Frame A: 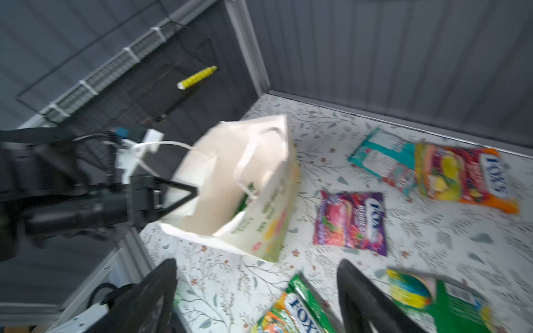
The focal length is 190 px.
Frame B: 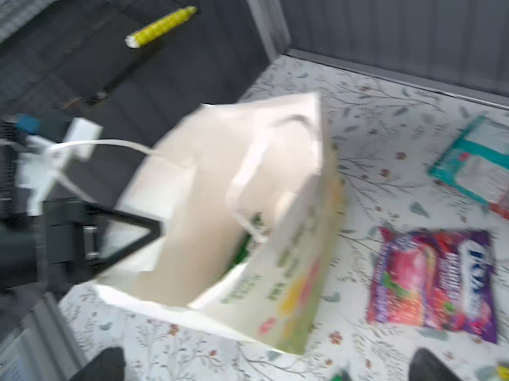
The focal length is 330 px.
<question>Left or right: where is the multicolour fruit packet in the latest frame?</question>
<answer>right</answer>
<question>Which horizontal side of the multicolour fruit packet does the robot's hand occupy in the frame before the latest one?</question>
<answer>left</answer>
